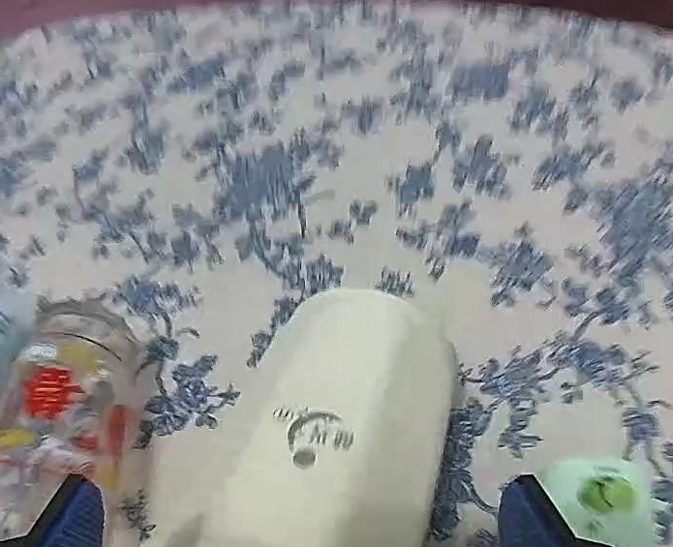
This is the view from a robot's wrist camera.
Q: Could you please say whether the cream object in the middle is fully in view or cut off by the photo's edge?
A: It is cut off by the bottom edge of the photo.
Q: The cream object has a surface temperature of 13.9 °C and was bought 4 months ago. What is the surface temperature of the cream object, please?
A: 13.9 °C
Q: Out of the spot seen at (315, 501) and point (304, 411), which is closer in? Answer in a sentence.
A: The spot seen at (315, 501) sits closer.
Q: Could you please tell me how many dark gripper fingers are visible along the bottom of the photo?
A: Two dark gripper fingers are visible.
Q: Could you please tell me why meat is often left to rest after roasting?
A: Resting helps the meat keep more of its juices when it is cut.
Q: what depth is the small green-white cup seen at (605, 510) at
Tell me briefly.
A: 0.164 metres, roughly.
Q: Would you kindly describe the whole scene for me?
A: A few objects rest on a white surface with a blue floral pattern. A smooth cream object with dark markings is near the middle, with a clear, colourfully patterned item to its left and a pale green item to its right. The view is a little blurry.
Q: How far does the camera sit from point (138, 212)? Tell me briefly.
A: Close to 0.359 metres.
